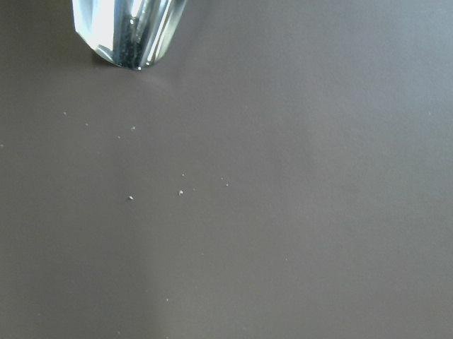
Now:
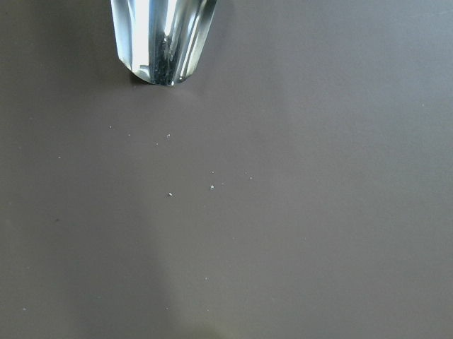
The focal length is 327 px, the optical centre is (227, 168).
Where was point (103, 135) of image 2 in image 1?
[55, 123]
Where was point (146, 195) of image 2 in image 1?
[101, 197]
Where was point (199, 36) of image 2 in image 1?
[175, 13]
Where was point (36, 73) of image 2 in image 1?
out of view
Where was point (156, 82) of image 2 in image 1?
[123, 64]
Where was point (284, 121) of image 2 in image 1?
[270, 121]
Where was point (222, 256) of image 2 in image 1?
[188, 274]
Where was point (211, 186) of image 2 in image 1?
[180, 192]
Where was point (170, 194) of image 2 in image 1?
[131, 198]
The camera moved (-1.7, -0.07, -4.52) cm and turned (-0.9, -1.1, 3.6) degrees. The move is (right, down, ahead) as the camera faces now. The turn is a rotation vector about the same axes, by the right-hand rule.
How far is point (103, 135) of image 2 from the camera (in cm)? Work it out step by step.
Same point in image 1: (55, 123)
Lens distortion: small
With the camera's turn undone = (55, 123) rotated by (0.9, 1.1, -3.6) degrees = (60, 129)
Parallax in x = 60 − 103 = -43 px
Pixels from centre = 60 − 227 = -167 px
Depth = (focal length × move right − pixels from centre × move ahead) ÷ parallax = (327 × (-1.7) − (-167) × (-4.52)) ÷ (-43) = (-555.9 − 754.84) ÷ (-43) = -1310.74 ÷ (-43) = 30.5 cm
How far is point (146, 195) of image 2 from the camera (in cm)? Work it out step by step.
Same point in image 1: (101, 197)
Lens distortion: small
With the camera's turn undone = (101, 197) rotated by (0.9, 1.1, -3.6) degrees = (110, 199)
Parallax in x = 110 − 146 = -36 px
Pixels from centre = 110 − 227 = -117 px
Depth = (focal length × move right − pixels from centre × move ahead) ÷ parallax = (327 × (-1.7) − (-117) × (-4.52)) ÷ (-36) = (-555.9 − 528.84) ÷ (-36) = -1084.74 ÷ (-36) = 30.1 cm
